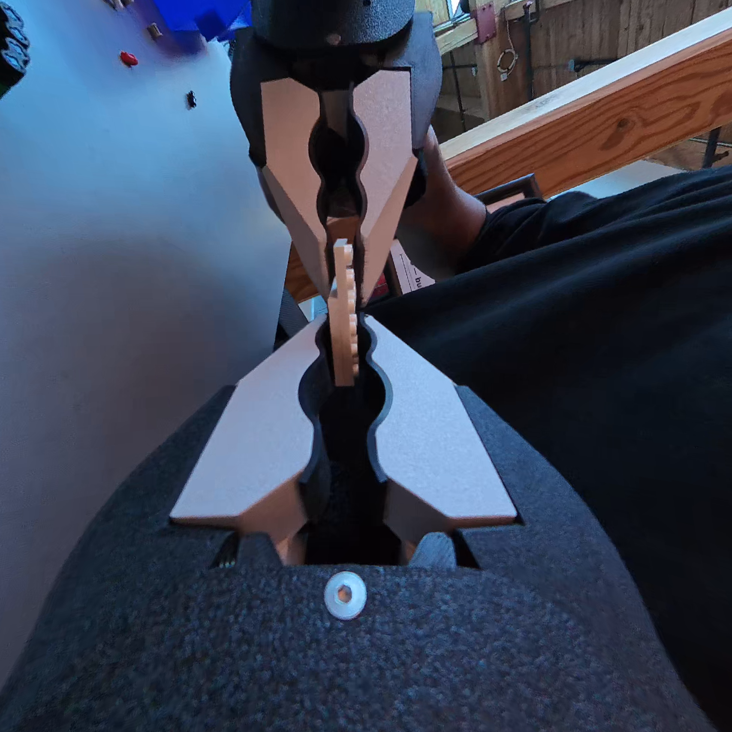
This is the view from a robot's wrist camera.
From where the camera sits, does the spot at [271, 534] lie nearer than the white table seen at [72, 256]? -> Yes
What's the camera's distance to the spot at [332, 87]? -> Roughly 157 mm from the viewpoint.
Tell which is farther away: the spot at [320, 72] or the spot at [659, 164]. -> The spot at [659, 164], by depth.
